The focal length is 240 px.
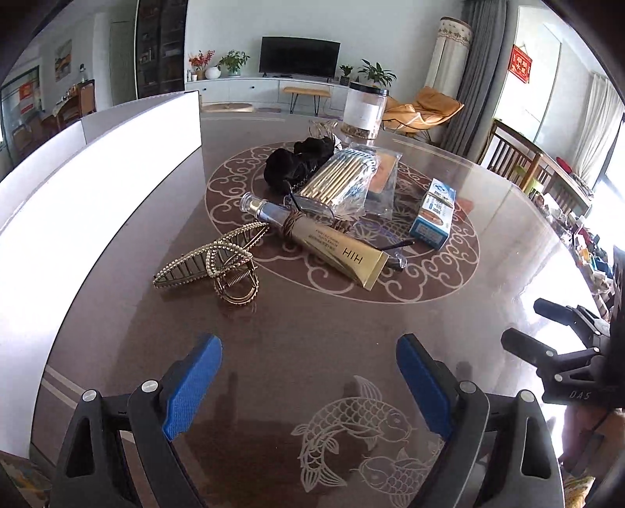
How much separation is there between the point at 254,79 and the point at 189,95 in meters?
2.679

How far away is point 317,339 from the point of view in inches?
6.35

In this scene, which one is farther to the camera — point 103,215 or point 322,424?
point 103,215

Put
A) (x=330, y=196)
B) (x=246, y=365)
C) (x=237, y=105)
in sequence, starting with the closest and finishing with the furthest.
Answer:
(x=246, y=365) < (x=330, y=196) < (x=237, y=105)

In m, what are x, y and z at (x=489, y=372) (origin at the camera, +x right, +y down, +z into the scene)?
(0.164, 0.091, 0.154)

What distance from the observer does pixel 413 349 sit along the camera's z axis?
0.092 meters

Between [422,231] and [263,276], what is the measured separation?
17.5 cm

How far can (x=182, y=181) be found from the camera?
0.882ft

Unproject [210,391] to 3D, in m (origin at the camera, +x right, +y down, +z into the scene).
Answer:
(-0.060, 0.076, 0.128)

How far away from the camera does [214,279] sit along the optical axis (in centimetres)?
17.0

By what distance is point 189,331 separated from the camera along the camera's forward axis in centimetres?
15.1

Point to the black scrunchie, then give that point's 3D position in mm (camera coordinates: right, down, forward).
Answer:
(297, 161), at (-10, -119, 246)

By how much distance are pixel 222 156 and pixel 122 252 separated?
0.215 metres

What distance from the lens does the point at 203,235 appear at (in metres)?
0.211

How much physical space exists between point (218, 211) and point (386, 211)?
0.618 ft

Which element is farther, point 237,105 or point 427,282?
point 237,105

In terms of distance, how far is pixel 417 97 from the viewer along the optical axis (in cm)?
179.2

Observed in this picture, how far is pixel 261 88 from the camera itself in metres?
2.152
